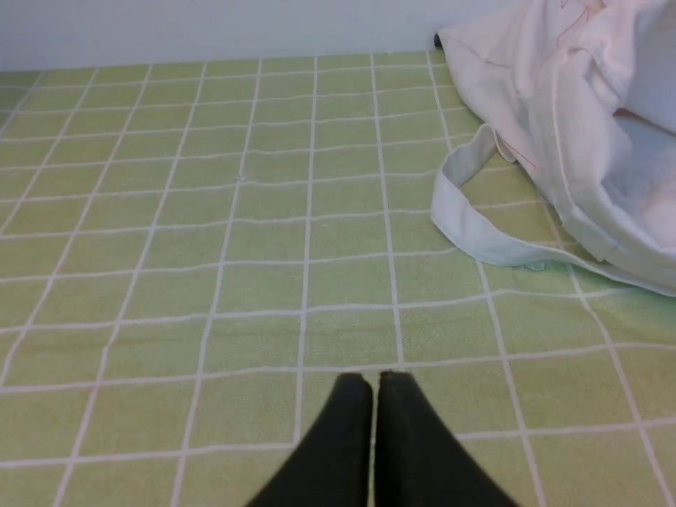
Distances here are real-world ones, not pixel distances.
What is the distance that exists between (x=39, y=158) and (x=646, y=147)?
403 mm

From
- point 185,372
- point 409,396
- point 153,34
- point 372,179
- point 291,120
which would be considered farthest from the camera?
point 153,34

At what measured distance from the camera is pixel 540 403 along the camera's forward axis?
0.271 metres

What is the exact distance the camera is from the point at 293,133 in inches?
17.94

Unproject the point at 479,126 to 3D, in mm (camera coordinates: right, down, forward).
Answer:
(100, -90, 446)

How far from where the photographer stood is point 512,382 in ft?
0.920

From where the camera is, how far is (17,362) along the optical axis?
31.0 cm

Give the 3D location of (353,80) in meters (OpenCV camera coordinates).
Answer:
(0.013, -0.139, 0.512)

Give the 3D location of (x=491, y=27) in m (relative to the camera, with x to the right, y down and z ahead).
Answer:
(0.116, -0.170, 0.479)

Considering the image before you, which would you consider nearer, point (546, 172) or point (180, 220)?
point (546, 172)

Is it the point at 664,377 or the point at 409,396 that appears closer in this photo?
the point at 409,396

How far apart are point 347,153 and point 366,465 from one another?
1.173ft

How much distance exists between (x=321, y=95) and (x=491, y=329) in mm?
263

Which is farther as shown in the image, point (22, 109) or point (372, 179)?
point (22, 109)

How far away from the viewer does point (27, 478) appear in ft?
0.863

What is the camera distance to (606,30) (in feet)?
0.951

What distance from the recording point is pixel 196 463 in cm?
26.2

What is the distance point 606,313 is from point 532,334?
0.040 meters

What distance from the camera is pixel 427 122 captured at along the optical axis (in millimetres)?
456

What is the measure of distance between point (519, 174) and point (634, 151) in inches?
2.85

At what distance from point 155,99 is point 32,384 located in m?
0.274

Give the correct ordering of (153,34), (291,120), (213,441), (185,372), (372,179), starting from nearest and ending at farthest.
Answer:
(213,441) < (185,372) < (372,179) < (291,120) < (153,34)

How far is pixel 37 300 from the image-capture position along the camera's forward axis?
0.342 m
